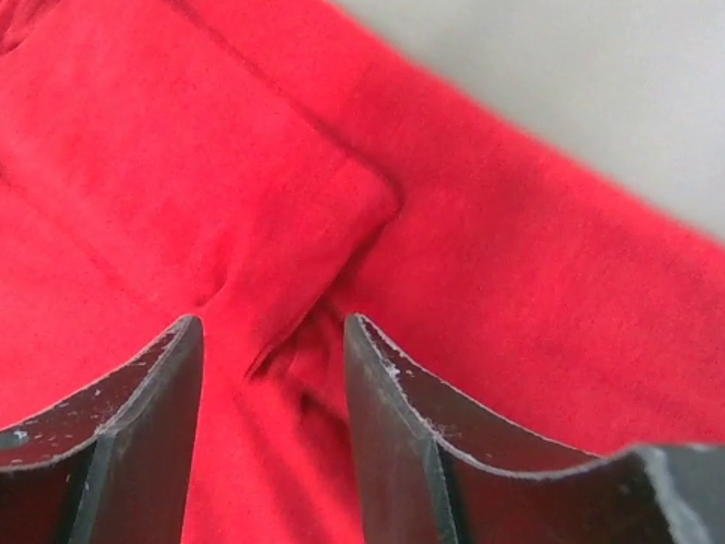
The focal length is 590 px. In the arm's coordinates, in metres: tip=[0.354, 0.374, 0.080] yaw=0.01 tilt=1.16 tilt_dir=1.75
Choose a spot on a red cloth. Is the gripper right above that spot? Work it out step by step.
Red cloth: pixel (169, 137)
Going straight down, the gripper lands at: (327, 345)
Offset right in the picture ~ -0.062 m
Offset up in the picture ~ 0.083 m
Picture right, in the arm's axes = (cos(yaw), sin(yaw)) = (cos(0.01), sin(0.01)) = (1.000, 0.010)
Picture up, in the arm's axes = (-sin(yaw), cos(yaw)) = (-0.010, 1.000)
Move = offset right * picture right + offset up * picture up = -0.062 * (1.000, 0.010) + 0.083 * (-0.010, 1.000) = (-0.063, 0.082) m
New position = tip + move = (0.354, 0.374) + (-0.063, 0.082) = (0.291, 0.456) m
Length of the move = sqrt((-0.063)**2 + 0.082**2) = 0.103 m
Lined up (within 0.02 m)? 0.103 >= 0.02, so no
